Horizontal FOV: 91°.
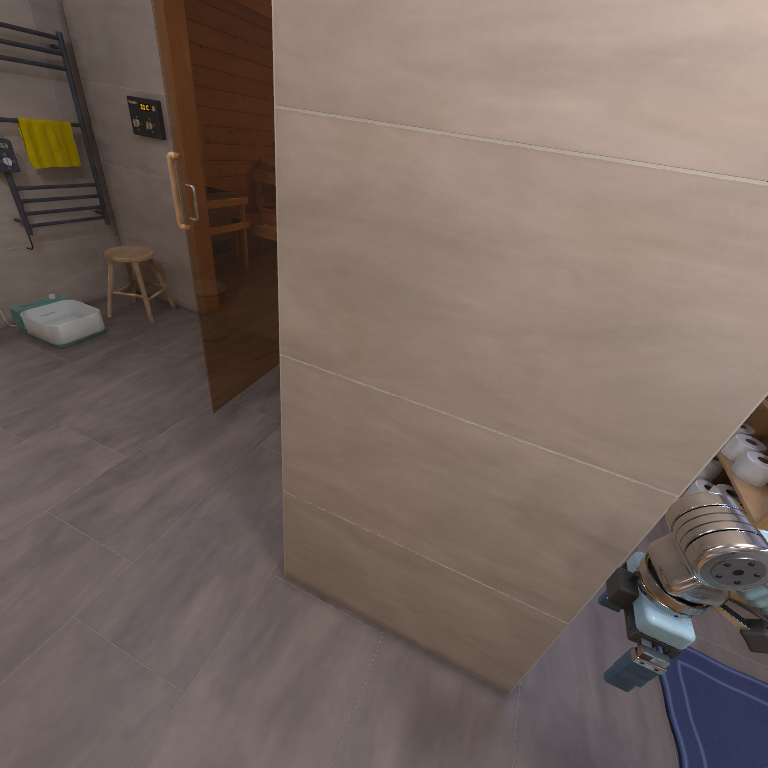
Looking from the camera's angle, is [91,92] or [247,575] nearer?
[247,575]

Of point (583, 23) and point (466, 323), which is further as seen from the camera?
point (466, 323)

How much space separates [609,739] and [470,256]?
4.721ft

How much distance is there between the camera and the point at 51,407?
1904mm

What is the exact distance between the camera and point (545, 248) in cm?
54.8

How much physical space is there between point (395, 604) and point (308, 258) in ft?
3.421

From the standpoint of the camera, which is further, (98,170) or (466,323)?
(98,170)

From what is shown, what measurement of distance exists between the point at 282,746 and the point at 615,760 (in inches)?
36.66

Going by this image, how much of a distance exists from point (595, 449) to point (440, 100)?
0.603 meters

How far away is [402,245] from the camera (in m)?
0.628

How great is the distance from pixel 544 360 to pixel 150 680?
1.359 m

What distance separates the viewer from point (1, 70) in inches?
81.62

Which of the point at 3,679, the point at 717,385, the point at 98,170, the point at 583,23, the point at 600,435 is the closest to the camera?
the point at 583,23

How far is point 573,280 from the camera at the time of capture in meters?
0.553

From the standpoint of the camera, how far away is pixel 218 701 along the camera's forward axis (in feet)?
3.453

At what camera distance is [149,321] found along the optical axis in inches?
108.56

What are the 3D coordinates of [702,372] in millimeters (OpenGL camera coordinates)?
(461, 17, -544)

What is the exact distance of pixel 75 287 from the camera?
9.081 feet

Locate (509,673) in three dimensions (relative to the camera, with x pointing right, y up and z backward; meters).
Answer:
(0.367, -0.847, -1.100)

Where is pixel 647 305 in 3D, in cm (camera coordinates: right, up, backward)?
(37.3, 11.1, -53.1)

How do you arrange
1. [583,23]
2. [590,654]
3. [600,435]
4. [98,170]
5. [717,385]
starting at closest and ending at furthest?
1. [583,23]
2. [717,385]
3. [600,435]
4. [590,654]
5. [98,170]

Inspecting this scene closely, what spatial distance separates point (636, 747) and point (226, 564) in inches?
54.94

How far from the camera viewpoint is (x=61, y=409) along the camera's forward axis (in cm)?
190.2
